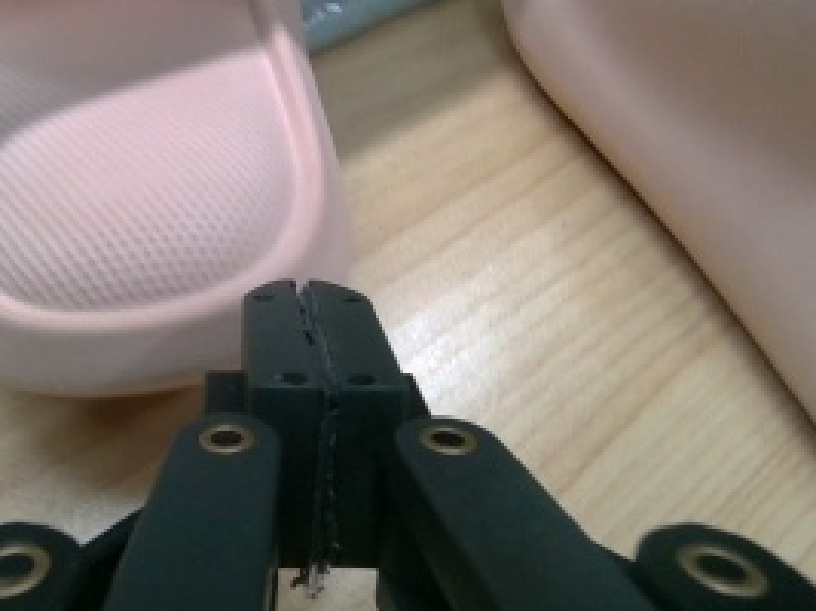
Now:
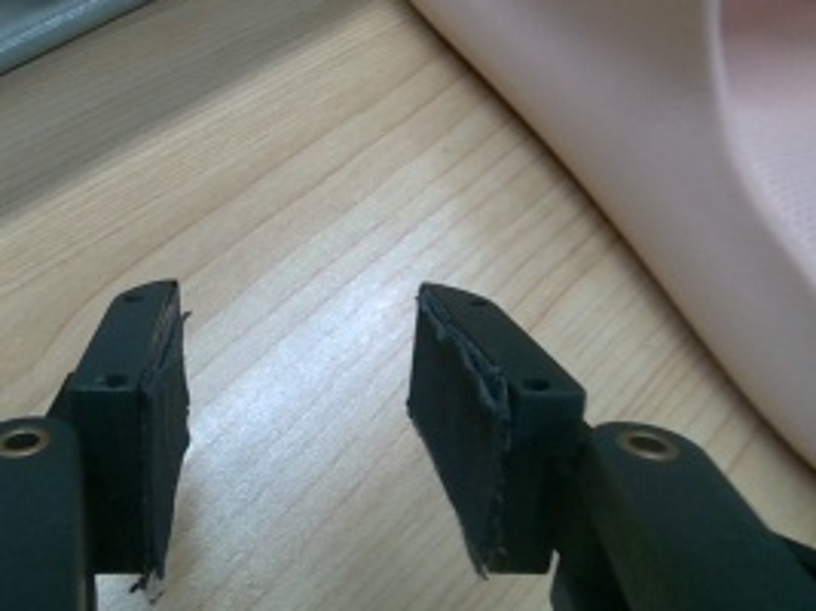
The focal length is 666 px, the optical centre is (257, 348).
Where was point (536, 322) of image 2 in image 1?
[648, 398]
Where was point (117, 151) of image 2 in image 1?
hidden
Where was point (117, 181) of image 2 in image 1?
hidden
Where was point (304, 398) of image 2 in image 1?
hidden
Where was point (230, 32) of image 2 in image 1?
[356, 94]
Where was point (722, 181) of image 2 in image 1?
out of view
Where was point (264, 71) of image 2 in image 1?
[387, 134]
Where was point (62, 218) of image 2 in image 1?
hidden
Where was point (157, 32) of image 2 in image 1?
hidden
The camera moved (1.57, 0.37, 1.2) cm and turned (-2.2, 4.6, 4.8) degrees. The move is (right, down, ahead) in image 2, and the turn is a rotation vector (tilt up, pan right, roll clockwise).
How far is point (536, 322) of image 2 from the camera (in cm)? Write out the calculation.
In image 1: (648, 398)
Lens distortion: small
With the camera's turn undone = (648, 398) rotated by (2.2, -4.6, -4.8) degrees = (580, 342)
Shift in x = 580 - 536 = 44 px
Pixels from centre = 580 - 257 = 323 px
Depth = (focal length * move right - pixels from centre * move ahead) / shift = (666 * 1.57 - 323 * 1.2) / 44 = (1045.62 - 387.6) / 44 = 658.02 / 44 = 15.0 cm
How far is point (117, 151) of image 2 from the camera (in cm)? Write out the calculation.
In image 1: hidden, so can't triangulate
Depth ~ 17.2 cm
